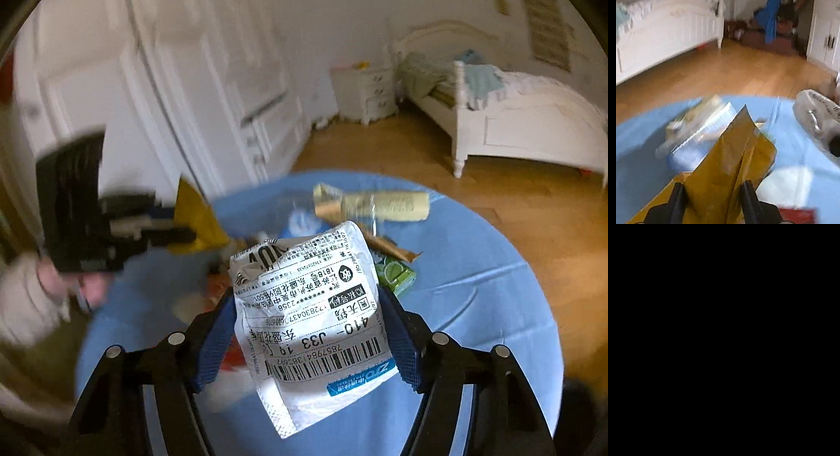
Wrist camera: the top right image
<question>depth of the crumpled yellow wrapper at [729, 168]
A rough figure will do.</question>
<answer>107 millimeters</answer>
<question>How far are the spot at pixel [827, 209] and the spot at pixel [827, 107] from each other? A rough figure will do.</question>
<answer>136 millimeters</answer>
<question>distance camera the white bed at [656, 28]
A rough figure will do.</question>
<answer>1652 millimeters</answer>
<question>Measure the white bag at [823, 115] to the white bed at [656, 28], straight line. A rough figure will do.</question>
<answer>1778 millimeters</answer>
